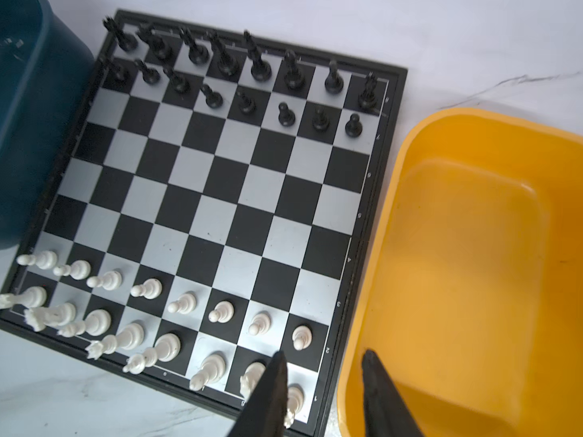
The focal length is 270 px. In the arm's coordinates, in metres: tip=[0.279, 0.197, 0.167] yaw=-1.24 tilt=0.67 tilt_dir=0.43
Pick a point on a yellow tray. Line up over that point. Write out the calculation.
Yellow tray: at (489, 255)
Spot straight below the gripper: (332, 311)
Error right in the picture ≈ 0.140 m
Error up in the picture ≈ 0.042 m
Picture right, in the arm's axes = (cos(yaw), sin(yaw)) = (cos(-1.24), sin(-1.24)) = (0.325, -0.946)
Picture up, in the arm's axes = (-sin(yaw), cos(yaw)) = (0.946, 0.325)
Move = error right × picture right + error up × picture up = 0.140 × (0.325, -0.946) + 0.042 × (0.946, 0.325) = (0.085, -0.119) m
New position = tip + move = (0.279, 0.197) + (0.085, -0.119) = (0.364, 0.078) m
Distance to move = √(0.085² + (-0.119)²) = 0.146 m
Lined up already (within 0.02 m)? 0.146 ≥ 0.02, so no
